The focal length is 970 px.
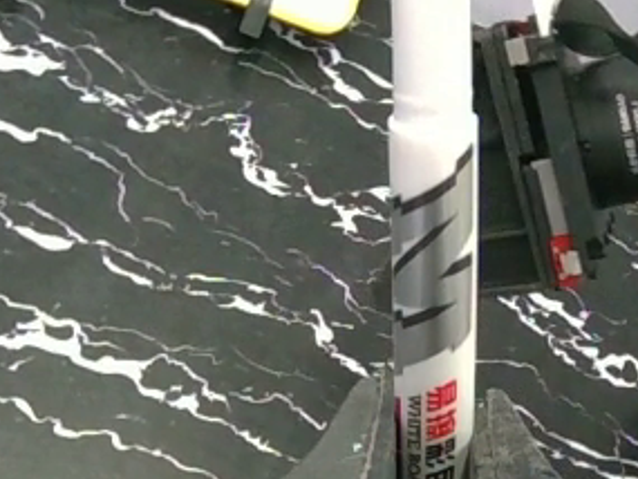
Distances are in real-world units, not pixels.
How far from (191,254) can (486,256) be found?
177 mm

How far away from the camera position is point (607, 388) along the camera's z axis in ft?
1.684

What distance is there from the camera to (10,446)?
1.333 feet

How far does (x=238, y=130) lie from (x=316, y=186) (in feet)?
0.184

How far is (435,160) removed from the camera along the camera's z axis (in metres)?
0.106

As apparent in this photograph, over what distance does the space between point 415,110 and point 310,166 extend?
0.462m

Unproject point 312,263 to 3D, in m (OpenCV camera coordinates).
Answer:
(-0.002, 0.013, 0.517)

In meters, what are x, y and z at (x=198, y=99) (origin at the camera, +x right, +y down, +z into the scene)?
(-0.067, -0.080, 0.577)

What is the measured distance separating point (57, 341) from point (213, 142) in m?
0.161

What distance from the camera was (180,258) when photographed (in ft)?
1.627

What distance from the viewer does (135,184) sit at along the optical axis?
0.521 meters

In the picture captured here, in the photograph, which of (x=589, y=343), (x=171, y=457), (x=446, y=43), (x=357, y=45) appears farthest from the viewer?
(x=357, y=45)

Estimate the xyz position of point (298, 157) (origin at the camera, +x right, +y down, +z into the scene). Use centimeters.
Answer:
(-0.9, -4.7, 57.0)

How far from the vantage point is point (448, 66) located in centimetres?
10.3

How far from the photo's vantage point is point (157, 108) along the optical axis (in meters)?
0.563

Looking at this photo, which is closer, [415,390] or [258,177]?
[415,390]

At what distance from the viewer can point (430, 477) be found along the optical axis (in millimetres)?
117

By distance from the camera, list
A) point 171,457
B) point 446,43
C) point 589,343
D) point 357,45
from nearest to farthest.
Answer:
point 446,43, point 171,457, point 589,343, point 357,45

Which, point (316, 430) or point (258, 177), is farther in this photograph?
point (258, 177)

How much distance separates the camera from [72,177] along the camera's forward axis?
0.512 meters

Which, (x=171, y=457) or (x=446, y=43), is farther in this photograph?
(x=171, y=457)

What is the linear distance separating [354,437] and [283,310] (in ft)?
1.224
